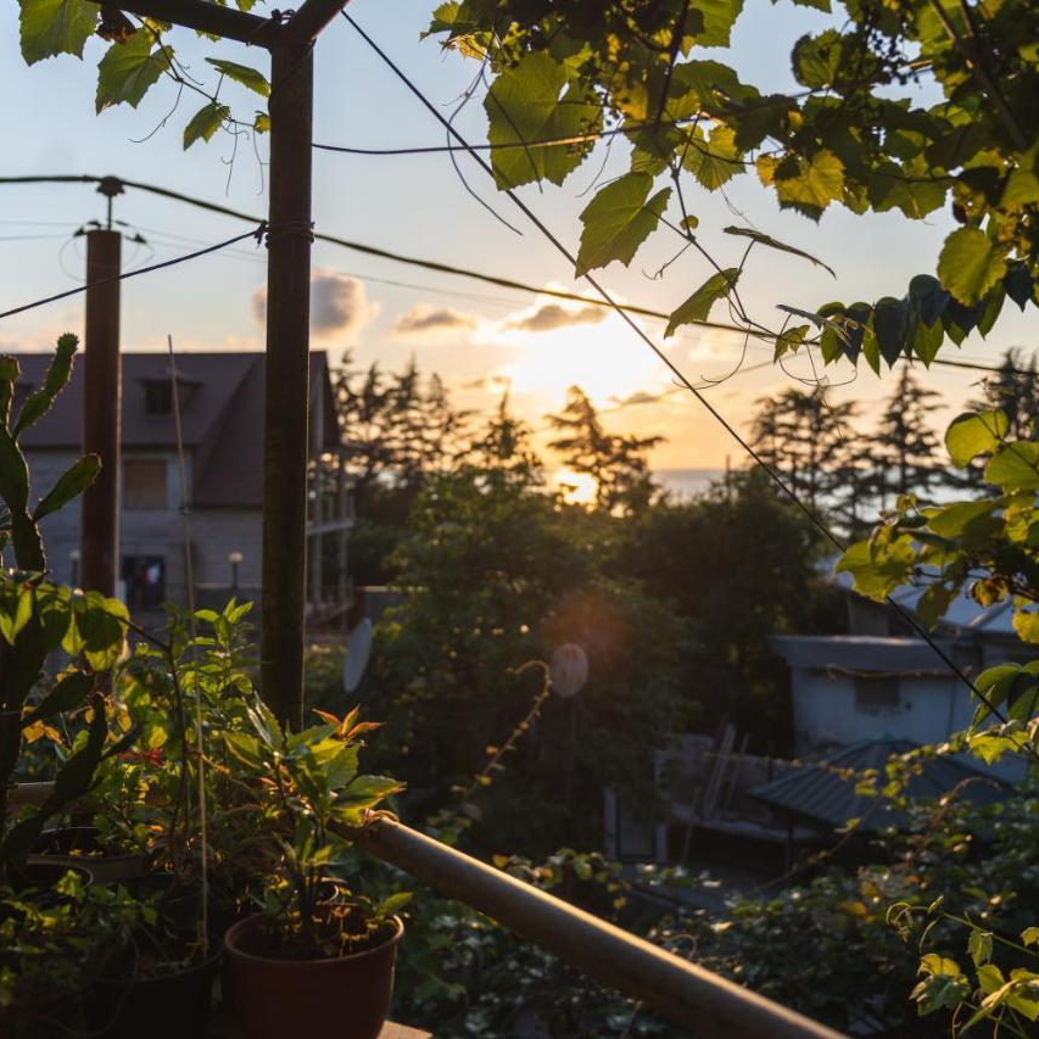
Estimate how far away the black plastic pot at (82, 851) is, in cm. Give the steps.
Edge pixels: (39, 837), (147, 872)
Actual span ≈ 18.1 cm
Apparent span = √((147 - 39)² + (872 - 837)²) = 114 px
Focal length ≈ 1090 px
Distance = focal length · actual span / apparent span = 1090 · 18.1 / 114 = 173.1 cm
